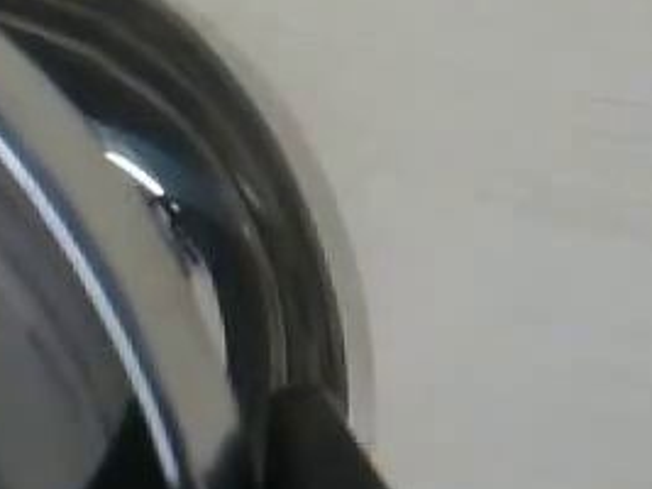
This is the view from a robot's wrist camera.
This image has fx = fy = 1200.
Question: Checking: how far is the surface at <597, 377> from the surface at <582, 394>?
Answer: Around 0.4 cm.

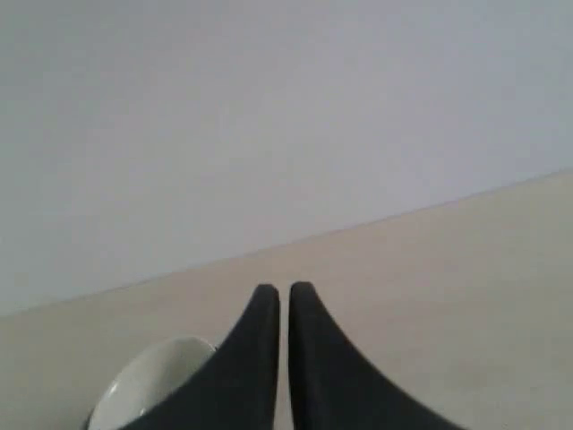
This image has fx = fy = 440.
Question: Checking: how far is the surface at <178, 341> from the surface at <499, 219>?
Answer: Around 42.9 cm.

